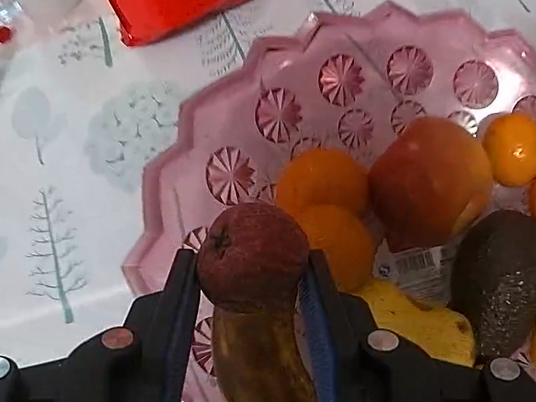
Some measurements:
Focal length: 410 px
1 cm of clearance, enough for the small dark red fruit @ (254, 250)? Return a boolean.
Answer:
false
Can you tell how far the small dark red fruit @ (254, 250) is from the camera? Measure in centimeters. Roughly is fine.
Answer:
Roughly 10 cm from the viewpoint.
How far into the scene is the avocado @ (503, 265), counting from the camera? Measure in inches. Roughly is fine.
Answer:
6 in.
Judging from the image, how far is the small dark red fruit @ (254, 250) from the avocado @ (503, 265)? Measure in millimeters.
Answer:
It comes to 130 mm.
